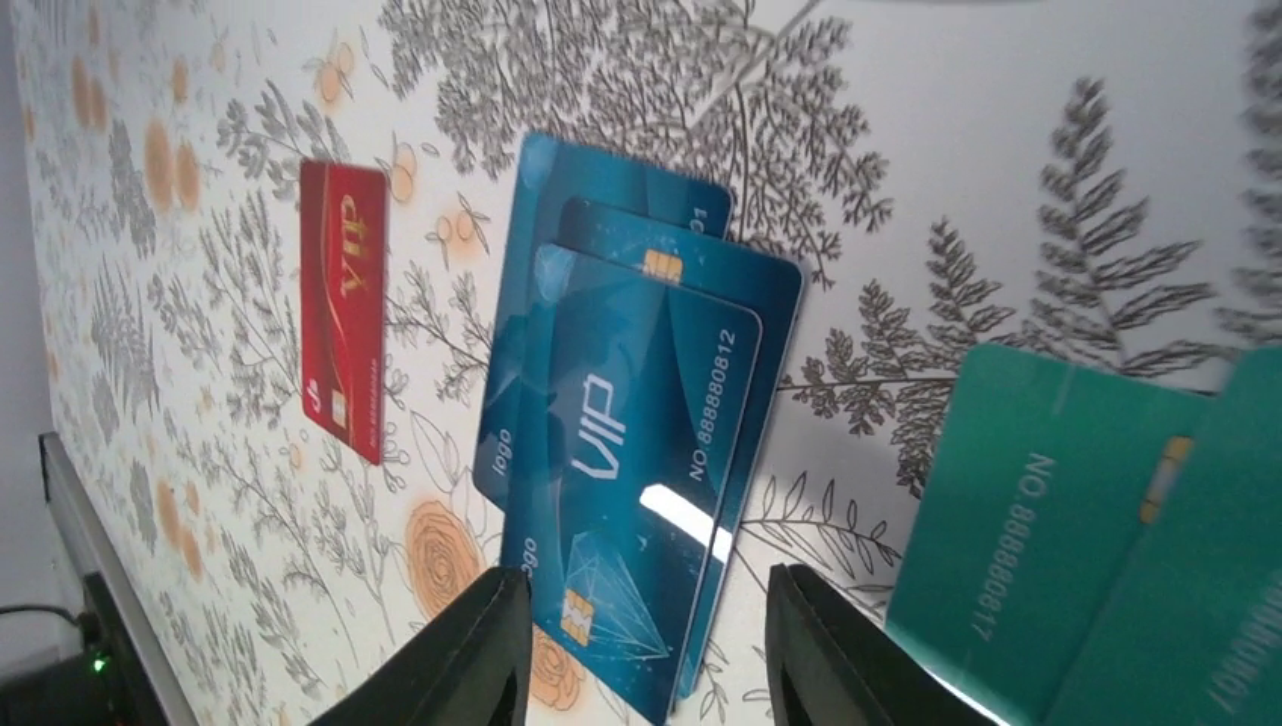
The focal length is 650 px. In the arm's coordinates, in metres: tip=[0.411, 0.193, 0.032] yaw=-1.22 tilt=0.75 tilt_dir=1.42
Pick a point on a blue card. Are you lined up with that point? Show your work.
Blue card: at (638, 347)
Spot straight below the gripper: (739, 553)
Gap right in the picture ~ -0.020 m
Gap up in the picture ~ 0.035 m
Picture right, in the arm's axes = (cos(yaw), sin(yaw)) = (cos(-1.22), sin(-1.22)) = (0.344, -0.939)
Picture up, in the arm's axes = (-sin(yaw), cos(yaw)) = (0.939, 0.344)
Move = gap right * picture right + gap up * picture up = -0.020 * (0.344, -0.939) + 0.035 * (0.939, 0.344) = (0.026, 0.031) m
New position = tip + move = (0.411, 0.193) + (0.026, 0.031) = (0.437, 0.224) m
Distance to move = sqrt(0.026**2 + 0.031**2) = 0.040 m
Lined up (within 0.02 m)? 0.040 >= 0.02, so no
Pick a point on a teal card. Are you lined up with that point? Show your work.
Teal card: at (1062, 431)
Spot straight below the gripper: (739, 553)
Gap right in the picture ~ 0.046 m
Gap up in the picture ~ 0.028 m
Picture right, in the arm's axes = (cos(yaw), sin(yaw)) = (cos(-1.22), sin(-1.22)) = (0.344, -0.939)
Picture up, in the arm's axes = (-sin(yaw), cos(yaw)) = (0.939, 0.344)
Move = gap right * picture right + gap up * picture up = 0.046 * (0.344, -0.939) + 0.028 * (0.939, 0.344) = (0.042, -0.034) m
New position = tip + move = (0.411, 0.193) + (0.042, -0.034) = (0.453, 0.159) m
Distance to move = sqrt(0.042**2 + (-0.034)**2) = 0.054 m
Lined up (within 0.02 m)? 0.054 >= 0.02, so no
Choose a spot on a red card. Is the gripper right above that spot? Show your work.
Red card: at (340, 189)
Spot straight below the gripper: (739, 553)
Gap right in the picture ~ -0.134 m
Gap up in the picture ~ 0.077 m
Picture right, in the arm's axes = (cos(yaw), sin(yaw)) = (cos(-1.22), sin(-1.22)) = (0.344, -0.939)
Picture up, in the arm's axes = (-sin(yaw), cos(yaw)) = (0.939, 0.344)
Move = gap right * picture right + gap up * picture up = -0.134 * (0.344, -0.939) + 0.077 * (0.939, 0.344) = (0.026, 0.152) m
New position = tip + move = (0.411, 0.193) + (0.026, 0.152) = (0.437, 0.345) m
Distance to move = sqrt(0.026**2 + 0.152**2) = 0.154 m
Lined up (within 0.02 m)? 0.154 >= 0.02, so no
